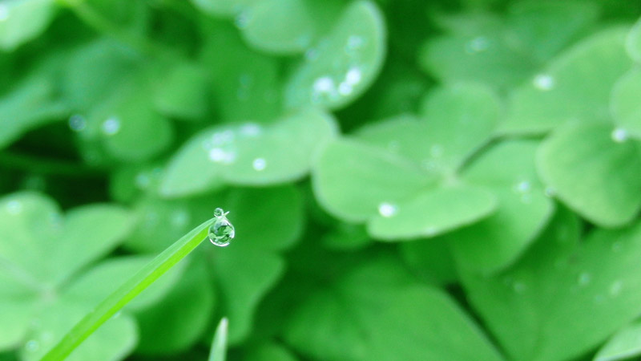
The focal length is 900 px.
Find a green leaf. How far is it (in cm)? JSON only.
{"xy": [248, 154], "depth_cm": 9.5}
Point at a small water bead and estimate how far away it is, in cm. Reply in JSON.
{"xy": [221, 229], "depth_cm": 6.3}
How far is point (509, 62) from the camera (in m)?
0.110
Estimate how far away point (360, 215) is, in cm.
9.0
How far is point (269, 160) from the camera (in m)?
0.094
